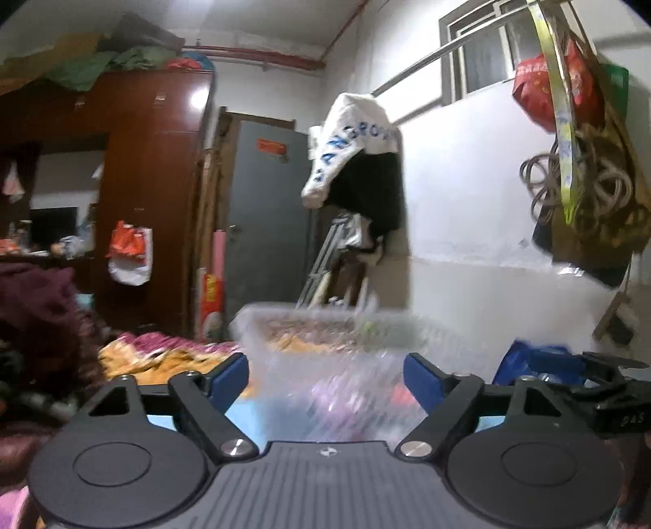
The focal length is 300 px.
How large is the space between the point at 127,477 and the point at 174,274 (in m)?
2.382

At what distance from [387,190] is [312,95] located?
7.014 ft

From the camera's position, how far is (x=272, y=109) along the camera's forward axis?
2.648 meters

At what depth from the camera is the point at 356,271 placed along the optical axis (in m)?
1.717

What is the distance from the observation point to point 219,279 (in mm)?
2530

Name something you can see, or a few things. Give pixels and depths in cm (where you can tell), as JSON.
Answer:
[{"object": "clear plastic storage bin", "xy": [334, 350]}, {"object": "grey door", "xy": [269, 220], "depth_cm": 266.5}, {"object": "brown wardrobe", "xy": [155, 183], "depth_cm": 196.0}, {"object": "blue bag", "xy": [525, 362], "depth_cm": 68.1}, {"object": "wall rail", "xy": [422, 63], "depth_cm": 96.5}]

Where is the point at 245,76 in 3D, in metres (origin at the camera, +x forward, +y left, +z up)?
(2.487, 0.828, 2.193)

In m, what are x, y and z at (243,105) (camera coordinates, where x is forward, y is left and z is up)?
(2.552, 0.822, 1.831)

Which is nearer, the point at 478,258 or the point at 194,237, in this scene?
the point at 478,258

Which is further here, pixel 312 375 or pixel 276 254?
pixel 276 254

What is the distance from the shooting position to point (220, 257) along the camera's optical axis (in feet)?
8.446

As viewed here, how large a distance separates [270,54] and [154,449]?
3.419m

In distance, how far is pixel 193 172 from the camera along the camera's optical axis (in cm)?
206.0

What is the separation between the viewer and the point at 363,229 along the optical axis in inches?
56.22

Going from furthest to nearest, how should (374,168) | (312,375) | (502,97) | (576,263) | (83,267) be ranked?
(83,267), (374,168), (502,97), (576,263), (312,375)

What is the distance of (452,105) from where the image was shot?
1.029 m

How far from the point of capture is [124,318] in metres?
2.013

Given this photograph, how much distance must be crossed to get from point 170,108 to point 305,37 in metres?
1.600
